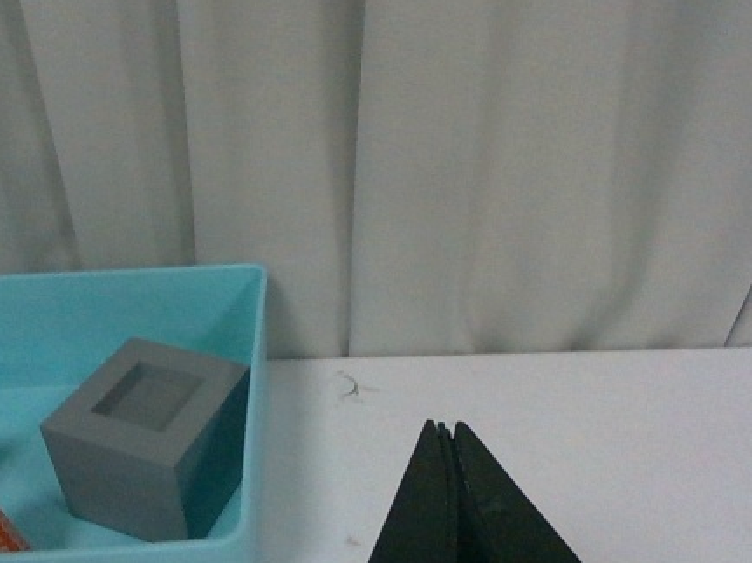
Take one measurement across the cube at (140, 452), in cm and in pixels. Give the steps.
Real size: about 11.4 cm
Endpoints: (122, 530), (165, 345)
Size in pixels = sqrt((165 - 122)^2 + (530 - 345)^2) = 190 px
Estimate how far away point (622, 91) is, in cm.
45.7
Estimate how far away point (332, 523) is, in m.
0.438
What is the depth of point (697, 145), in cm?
46.4
